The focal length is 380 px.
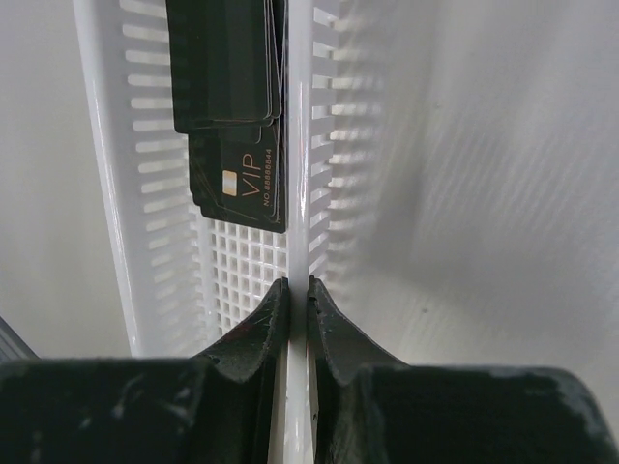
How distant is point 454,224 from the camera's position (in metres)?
0.131

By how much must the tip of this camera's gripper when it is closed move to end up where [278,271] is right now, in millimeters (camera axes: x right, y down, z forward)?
(-11, -3, 31)

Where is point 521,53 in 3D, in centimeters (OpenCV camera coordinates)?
(6.0, -5.2, 10.7)

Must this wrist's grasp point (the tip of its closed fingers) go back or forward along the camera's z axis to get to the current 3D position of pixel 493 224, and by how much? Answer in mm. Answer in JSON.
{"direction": "back", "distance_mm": 25}

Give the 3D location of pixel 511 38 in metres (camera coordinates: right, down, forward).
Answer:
(0.058, -0.056, 0.107)

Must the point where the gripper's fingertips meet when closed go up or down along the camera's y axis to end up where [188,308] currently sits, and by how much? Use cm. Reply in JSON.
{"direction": "down", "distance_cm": 2.0}

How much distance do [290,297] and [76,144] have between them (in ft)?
0.672

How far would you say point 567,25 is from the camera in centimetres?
10.0

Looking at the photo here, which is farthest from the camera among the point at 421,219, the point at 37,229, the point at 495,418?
the point at 37,229

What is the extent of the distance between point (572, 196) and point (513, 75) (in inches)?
1.55

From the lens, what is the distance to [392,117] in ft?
0.432

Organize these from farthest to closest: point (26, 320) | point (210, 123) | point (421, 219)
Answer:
point (26, 320), point (210, 123), point (421, 219)

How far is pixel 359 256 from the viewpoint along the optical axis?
0.511 feet

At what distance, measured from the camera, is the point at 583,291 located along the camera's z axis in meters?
0.116

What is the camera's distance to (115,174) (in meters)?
0.164

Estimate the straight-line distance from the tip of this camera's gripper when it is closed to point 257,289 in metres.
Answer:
0.049

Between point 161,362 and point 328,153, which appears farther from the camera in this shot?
point 328,153

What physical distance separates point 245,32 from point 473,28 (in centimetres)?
7.8

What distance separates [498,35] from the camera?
0.108m

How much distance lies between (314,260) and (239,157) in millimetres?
54

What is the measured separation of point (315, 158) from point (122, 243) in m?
0.100

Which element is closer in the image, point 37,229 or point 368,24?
point 368,24

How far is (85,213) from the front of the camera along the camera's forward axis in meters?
0.267

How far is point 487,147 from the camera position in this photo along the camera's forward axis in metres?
0.119

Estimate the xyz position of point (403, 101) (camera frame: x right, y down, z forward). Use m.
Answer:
(0.032, -0.045, 0.128)

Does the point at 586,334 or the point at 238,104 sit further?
the point at 238,104

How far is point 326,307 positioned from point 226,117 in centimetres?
9.0
